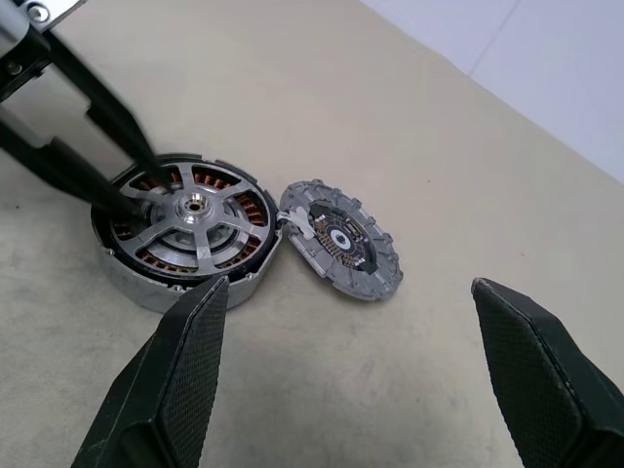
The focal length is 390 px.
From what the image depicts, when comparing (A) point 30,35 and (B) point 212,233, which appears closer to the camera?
(A) point 30,35

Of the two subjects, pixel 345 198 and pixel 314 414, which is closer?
pixel 314 414

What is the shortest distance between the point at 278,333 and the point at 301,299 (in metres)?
0.03

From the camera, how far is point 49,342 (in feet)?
0.49

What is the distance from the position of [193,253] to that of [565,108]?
0.52 metres

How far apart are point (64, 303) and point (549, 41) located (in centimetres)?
57.5

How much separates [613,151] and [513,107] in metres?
0.13

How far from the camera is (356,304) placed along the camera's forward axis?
21.0cm

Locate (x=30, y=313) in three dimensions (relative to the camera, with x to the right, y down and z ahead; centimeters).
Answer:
(-11.3, 3.2, 15.3)

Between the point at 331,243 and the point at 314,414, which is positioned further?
the point at 331,243

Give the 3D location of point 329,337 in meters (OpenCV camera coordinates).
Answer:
(0.010, 0.052, 0.190)

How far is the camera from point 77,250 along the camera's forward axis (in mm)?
179

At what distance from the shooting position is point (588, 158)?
1.607 feet

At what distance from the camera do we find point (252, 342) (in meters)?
0.18

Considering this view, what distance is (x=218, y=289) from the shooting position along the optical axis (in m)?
0.10

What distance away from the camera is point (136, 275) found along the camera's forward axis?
0.522ft

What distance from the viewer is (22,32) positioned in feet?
0.42

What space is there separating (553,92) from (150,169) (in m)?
0.52

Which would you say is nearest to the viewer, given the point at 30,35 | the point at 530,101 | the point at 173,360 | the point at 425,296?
the point at 173,360

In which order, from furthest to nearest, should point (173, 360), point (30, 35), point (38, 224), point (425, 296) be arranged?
point (425, 296), point (38, 224), point (30, 35), point (173, 360)

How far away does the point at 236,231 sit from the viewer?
0.647 feet

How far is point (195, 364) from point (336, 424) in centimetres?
11.0

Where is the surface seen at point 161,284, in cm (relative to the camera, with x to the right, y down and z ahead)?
(-6.2, 2.1, 16.0)
